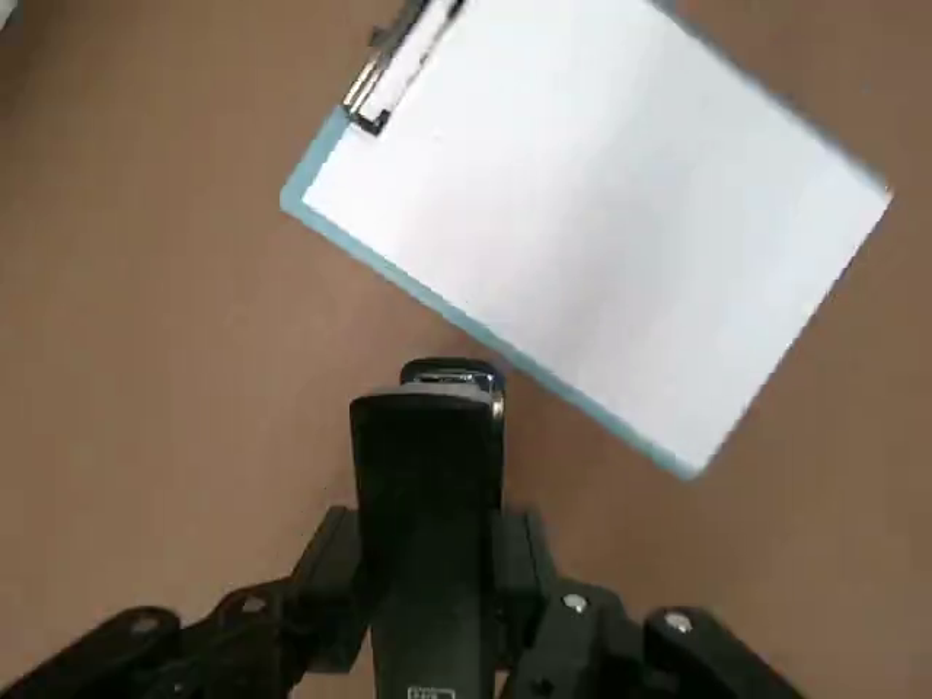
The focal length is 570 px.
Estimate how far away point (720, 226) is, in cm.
34.2
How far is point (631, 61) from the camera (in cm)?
32.8
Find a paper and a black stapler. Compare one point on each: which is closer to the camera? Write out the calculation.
Paper: pixel (584, 220), depth ≈ 33.5 cm
Black stapler: pixel (425, 510), depth ≈ 12.5 cm
Depths: 12.5 < 33.5
Closer: black stapler
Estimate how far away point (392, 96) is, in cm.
31.8
